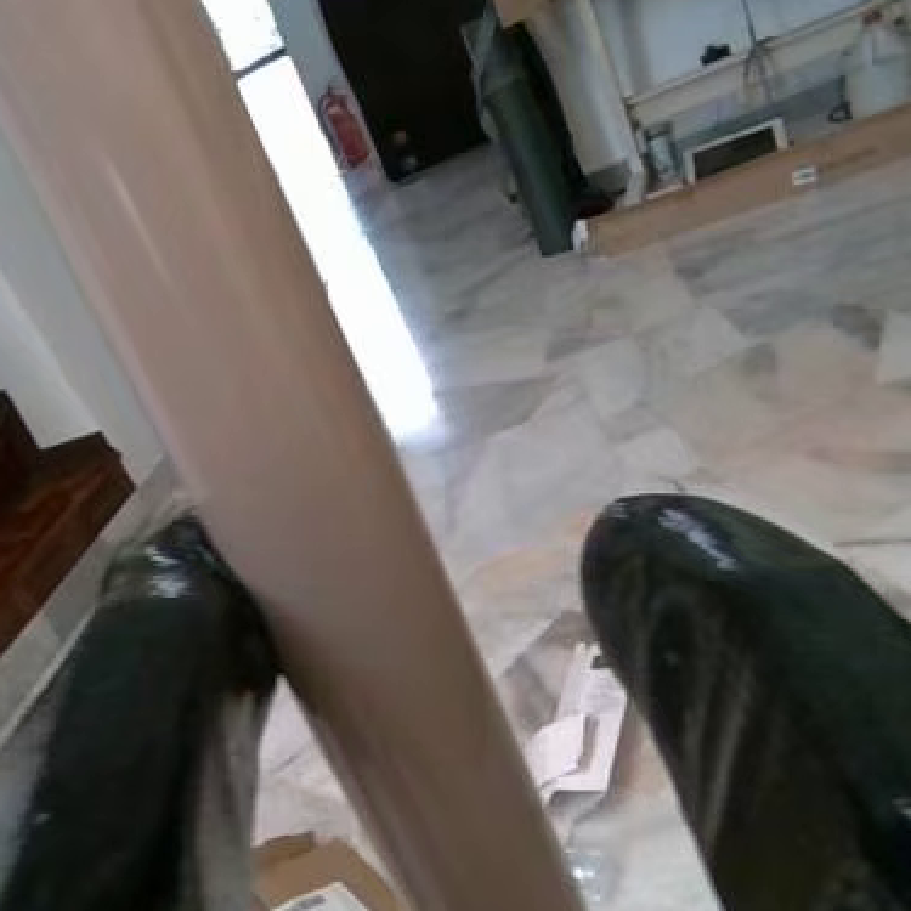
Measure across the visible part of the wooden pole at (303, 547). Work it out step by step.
True size ≈ 1.7 cm
Edges: (245, 577), (412, 494)
Apparent size = sqrt((412 - 245)^2 + (577 - 494)^2) = 186 px
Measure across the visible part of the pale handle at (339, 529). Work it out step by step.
True size ≈ 1.7 cm
Edges: (245, 577), (412, 494)
Apparent size = sqrt((412 - 245)^2 + (577 - 494)^2) = 186 px
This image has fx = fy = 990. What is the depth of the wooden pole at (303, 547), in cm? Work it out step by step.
Depth = focal length * true size / apparent size = 990 * 1.7 / 186 = 9.0 cm
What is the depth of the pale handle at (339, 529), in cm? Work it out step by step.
Depth = focal length * true size / apparent size = 990 * 1.7 / 186 = 9.0 cm
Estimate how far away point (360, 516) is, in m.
0.088
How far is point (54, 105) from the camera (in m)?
0.077
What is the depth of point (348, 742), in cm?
9.8
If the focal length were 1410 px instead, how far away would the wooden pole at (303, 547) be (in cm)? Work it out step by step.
Depth = focal length * true size / apparent size = 1410 * 1.7 / 186 = 12.9 cm
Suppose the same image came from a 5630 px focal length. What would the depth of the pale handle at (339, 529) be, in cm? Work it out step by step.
Depth = focal length * true size / apparent size = 5630 * 1.7 / 186 = 51.5 cm
